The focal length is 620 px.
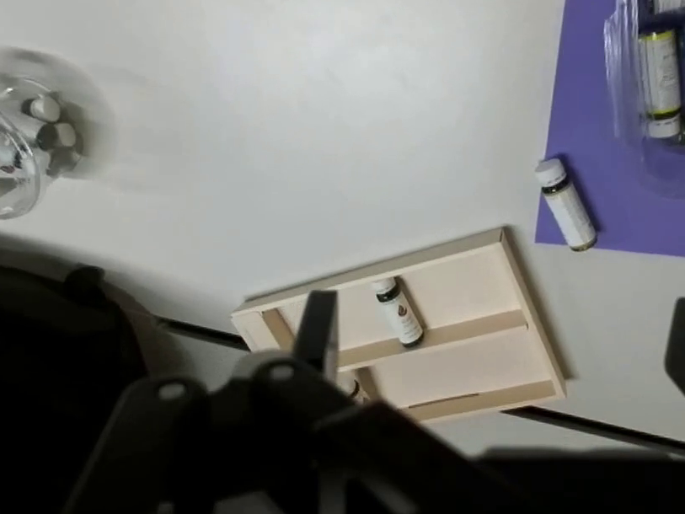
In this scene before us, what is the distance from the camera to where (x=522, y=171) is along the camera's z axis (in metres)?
0.497

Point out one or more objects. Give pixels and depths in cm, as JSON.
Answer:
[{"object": "table", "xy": [288, 151], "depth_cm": 54.7}, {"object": "divider", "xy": [472, 334], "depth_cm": 57.4}, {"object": "white-labelled bottle", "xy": [400, 313], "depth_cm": 57.7}, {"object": "loose bottle", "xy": [568, 206], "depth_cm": 47.9}, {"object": "tray", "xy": [456, 368], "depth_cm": 61.6}]

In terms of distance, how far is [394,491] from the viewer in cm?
8.1

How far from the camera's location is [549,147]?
48.0 cm

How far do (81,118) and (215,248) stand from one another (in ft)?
0.554

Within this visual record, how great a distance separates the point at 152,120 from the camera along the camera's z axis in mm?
567

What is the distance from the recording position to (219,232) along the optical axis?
2.014 feet

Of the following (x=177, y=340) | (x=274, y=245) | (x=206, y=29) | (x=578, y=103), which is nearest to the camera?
(x=578, y=103)

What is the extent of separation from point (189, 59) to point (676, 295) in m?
0.462

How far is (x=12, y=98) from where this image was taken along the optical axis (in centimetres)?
58.4

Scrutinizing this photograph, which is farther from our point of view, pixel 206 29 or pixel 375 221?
pixel 375 221

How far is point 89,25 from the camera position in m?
0.536

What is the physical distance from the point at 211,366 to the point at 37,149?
293mm

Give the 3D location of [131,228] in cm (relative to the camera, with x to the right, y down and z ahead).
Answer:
(-21.1, -2.9, 64.2)

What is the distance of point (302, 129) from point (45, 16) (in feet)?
0.775

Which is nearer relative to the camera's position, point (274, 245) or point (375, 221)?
point (375, 221)

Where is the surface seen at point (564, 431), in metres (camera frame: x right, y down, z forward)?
(0.230, 0.182, 0.629)

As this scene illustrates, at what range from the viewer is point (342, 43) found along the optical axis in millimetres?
484
